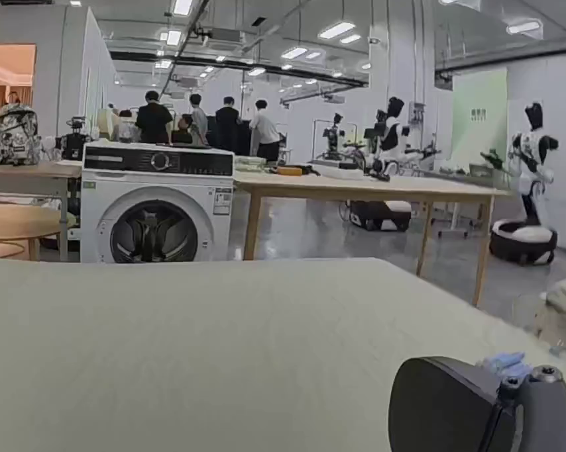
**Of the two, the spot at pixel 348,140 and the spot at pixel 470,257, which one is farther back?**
the spot at pixel 348,140

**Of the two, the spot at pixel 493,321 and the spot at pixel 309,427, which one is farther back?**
the spot at pixel 493,321

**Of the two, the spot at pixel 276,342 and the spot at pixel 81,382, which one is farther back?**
the spot at pixel 276,342

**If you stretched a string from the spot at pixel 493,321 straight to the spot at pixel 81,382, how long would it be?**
31.4 in

